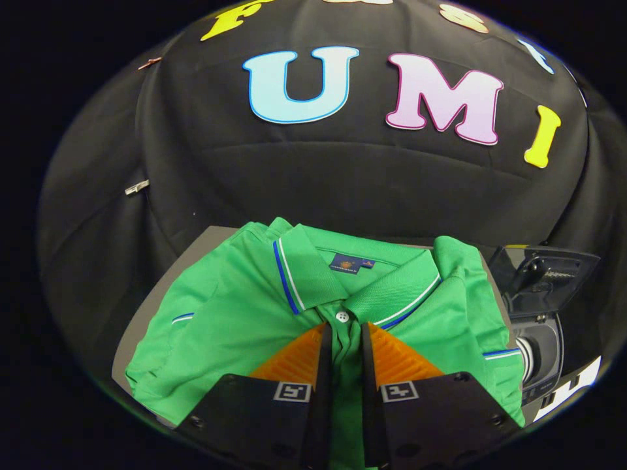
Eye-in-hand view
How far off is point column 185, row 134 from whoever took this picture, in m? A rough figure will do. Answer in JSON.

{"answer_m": 0.57}

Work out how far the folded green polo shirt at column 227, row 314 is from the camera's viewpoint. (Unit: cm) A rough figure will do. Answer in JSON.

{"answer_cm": 15}

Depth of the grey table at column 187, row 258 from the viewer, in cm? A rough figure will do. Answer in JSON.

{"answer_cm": 22}

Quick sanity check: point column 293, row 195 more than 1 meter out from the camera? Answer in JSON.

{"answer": false}

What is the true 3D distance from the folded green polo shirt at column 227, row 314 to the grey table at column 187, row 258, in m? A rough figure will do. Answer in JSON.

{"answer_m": 0.12}

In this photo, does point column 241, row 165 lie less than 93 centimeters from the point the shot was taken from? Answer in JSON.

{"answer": true}

